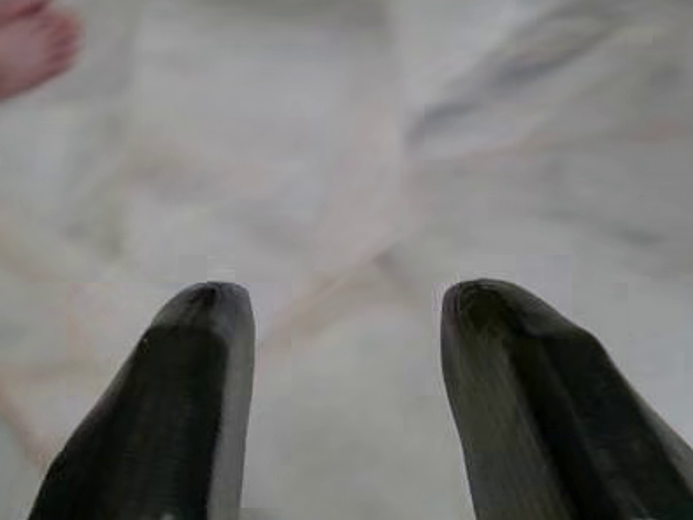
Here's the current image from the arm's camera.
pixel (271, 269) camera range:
76.6 centimeters.
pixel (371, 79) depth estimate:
84.9 centimeters.
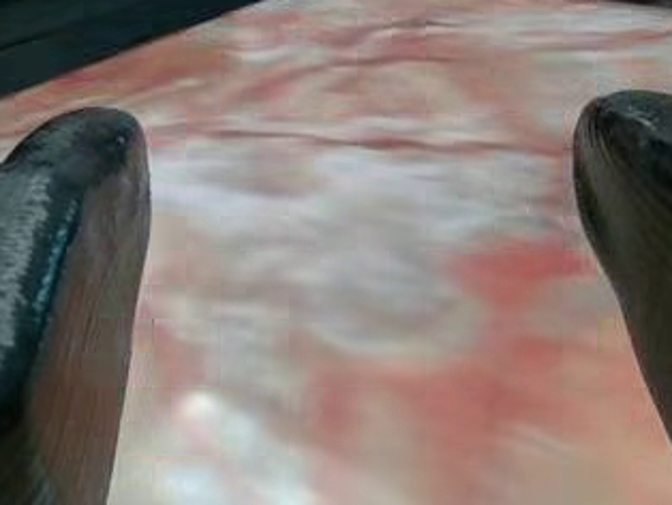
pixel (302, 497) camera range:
24.1 centimeters.
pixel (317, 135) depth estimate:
45.3 centimeters.
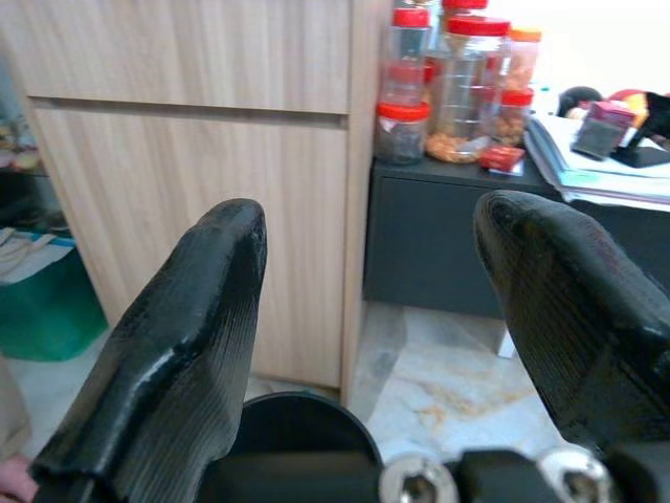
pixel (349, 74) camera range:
56.6 centimeters.
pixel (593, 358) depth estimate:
6.0 centimeters.
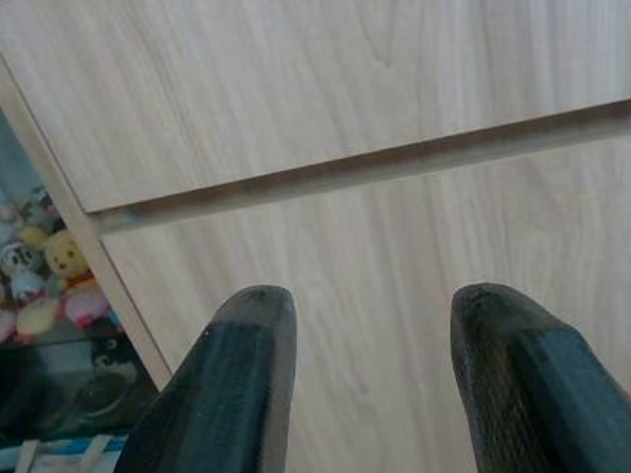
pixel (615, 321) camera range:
41.5 centimeters.
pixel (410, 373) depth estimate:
46.3 centimeters.
